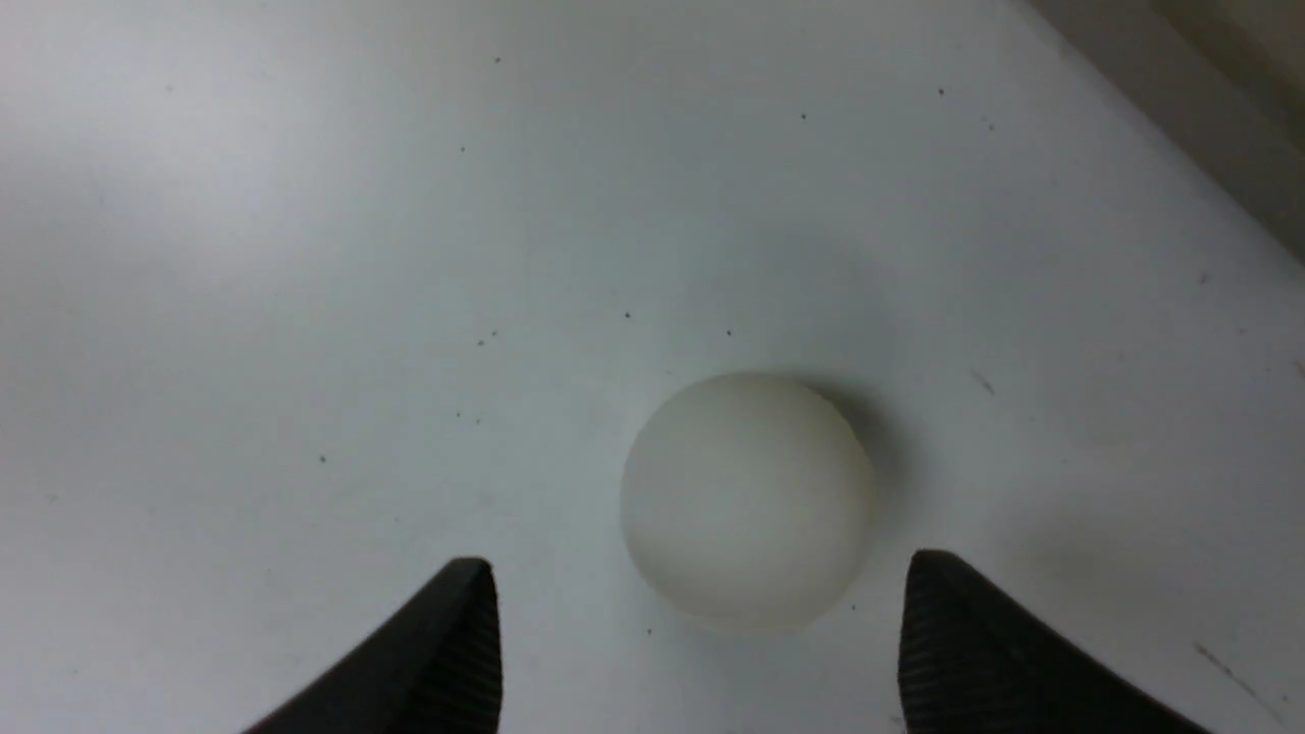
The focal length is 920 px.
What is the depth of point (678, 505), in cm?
16.3
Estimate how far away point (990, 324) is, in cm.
16.4
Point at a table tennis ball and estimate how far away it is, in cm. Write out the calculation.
Position in the image: (749, 477)
Endpoints: (747, 375), (747, 632)
Size in pixels = 632 − 375 = 257 px
Real size ≈ 4.7 cm
Depth = focal length × real size / size in pixels = 920 × 4.7 / 257 = 16.8 cm
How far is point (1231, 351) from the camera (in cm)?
16.7
